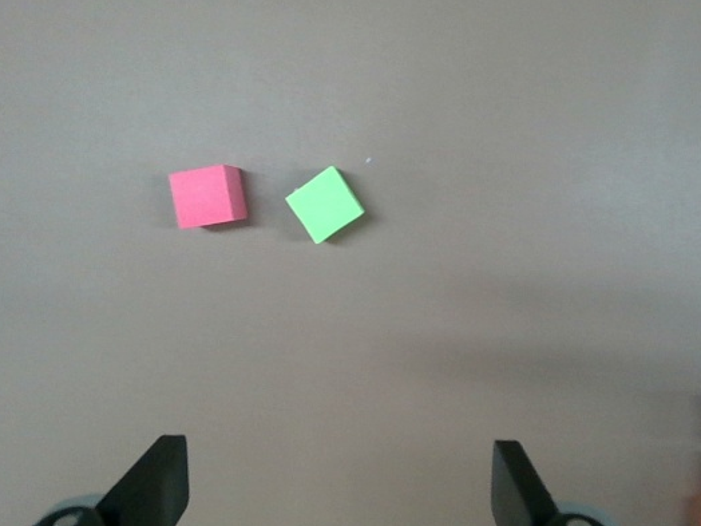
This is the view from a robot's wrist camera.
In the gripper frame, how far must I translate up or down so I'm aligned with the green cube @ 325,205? up: 97 mm
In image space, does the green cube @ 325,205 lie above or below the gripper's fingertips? above
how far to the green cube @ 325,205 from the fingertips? 413 mm
